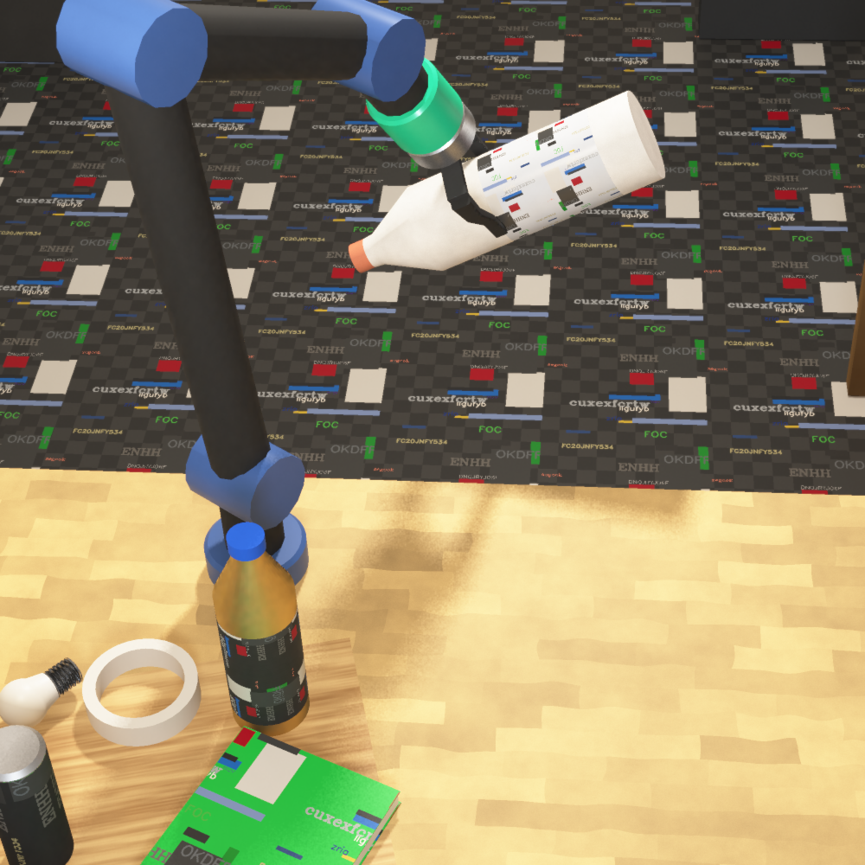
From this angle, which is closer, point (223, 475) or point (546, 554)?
point (223, 475)

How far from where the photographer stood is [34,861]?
4.715 ft

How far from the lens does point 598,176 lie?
170.3 centimetres

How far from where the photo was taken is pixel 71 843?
57.62 inches

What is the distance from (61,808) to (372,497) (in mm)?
460

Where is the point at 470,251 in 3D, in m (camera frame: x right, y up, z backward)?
(0.037, 0.173, -1.764)

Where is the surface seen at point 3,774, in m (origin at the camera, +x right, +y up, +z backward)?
(-0.318, -0.254, -1.367)

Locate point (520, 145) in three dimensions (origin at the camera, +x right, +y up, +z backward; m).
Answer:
(0.082, 0.269, -1.730)

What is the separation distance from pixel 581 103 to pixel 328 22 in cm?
205.1

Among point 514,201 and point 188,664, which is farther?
point 514,201

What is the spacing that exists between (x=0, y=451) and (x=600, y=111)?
1.403 metres

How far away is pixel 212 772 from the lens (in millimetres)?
1507

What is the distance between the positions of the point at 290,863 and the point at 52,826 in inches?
7.32

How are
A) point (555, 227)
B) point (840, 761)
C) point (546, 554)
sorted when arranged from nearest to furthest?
1. point (840, 761)
2. point (546, 554)
3. point (555, 227)

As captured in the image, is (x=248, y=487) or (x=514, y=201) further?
(x=514, y=201)

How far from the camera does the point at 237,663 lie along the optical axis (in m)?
1.495

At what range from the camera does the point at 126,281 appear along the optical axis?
310.1 centimetres

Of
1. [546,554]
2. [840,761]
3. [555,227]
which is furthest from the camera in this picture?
[555,227]

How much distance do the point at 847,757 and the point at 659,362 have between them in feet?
4.699

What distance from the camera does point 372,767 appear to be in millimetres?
1525

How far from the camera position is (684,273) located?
10.043 feet

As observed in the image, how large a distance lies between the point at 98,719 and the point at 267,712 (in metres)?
0.144

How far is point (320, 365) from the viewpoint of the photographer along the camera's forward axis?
9.588 ft
